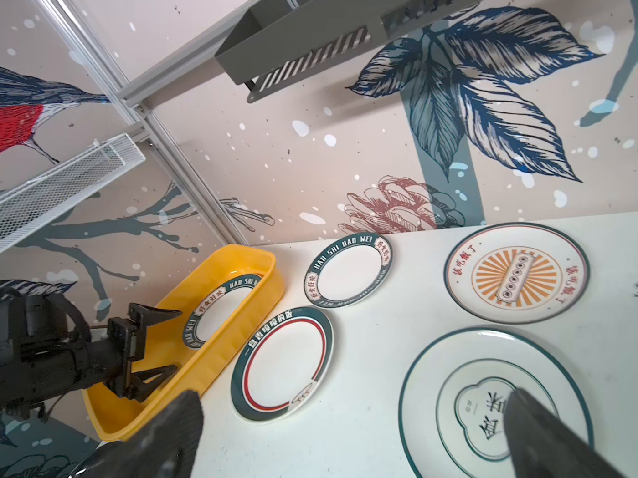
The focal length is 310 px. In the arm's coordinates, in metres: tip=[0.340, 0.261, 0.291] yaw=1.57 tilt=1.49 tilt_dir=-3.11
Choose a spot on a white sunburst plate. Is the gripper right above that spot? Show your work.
White sunburst plate: at (517, 268)
Where the gripper would land: below the image
Offset right in the image ~ 0.148 m
Offset up in the image ~ 0.287 m
Image right, in the arm's axes = (cos(yaw), sin(yaw)) = (cos(1.57), sin(1.57)) = (0.001, 1.000)
Image up, in the arm's axes = (-sin(yaw), cos(yaw)) = (-1.000, 0.001)
Move = offset right * image right + offset up * image up = 0.148 * (0.001, 1.000) + 0.287 * (-1.000, 0.001) = (-0.287, 0.148) m
Goal = tip + move = (0.340, 0.261) + (-0.287, 0.148) = (0.053, 0.409) m
Length of the move = sqrt((-0.287)**2 + 0.148**2) = 0.323 m
Lined up (within 0.02 m)? 0.323 >= 0.02, so no
